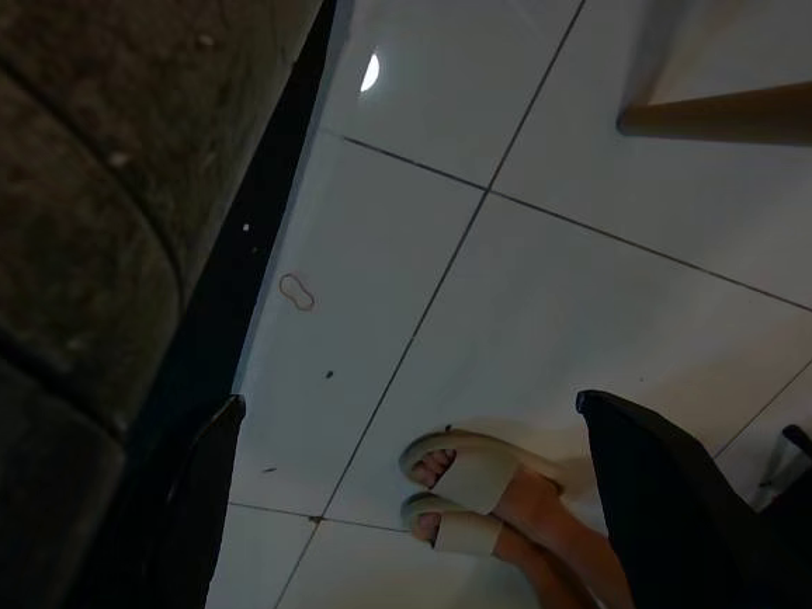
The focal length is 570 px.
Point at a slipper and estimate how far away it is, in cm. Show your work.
Pixel: (468, 532)
Edge pixels: (439, 551), (456, 505)
Size in pixels = sqrt((456 - 439)^2 + (551 - 505)^2) = 49 px
Real size ≈ 7.4 cm
Distance from the camera = focal length * real size / size in pixels = 570 * 7.4 / 49 = 86.1 cm
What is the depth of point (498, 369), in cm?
68.3
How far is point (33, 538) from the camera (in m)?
0.068
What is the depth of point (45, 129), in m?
0.086
